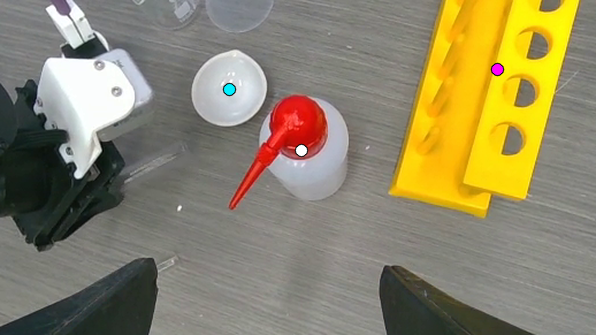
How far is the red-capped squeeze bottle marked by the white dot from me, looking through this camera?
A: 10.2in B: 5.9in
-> A: 10.2in
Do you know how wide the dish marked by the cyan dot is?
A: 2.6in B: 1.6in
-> A: 2.6in
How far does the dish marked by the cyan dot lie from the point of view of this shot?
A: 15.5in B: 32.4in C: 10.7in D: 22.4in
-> A: 15.5in
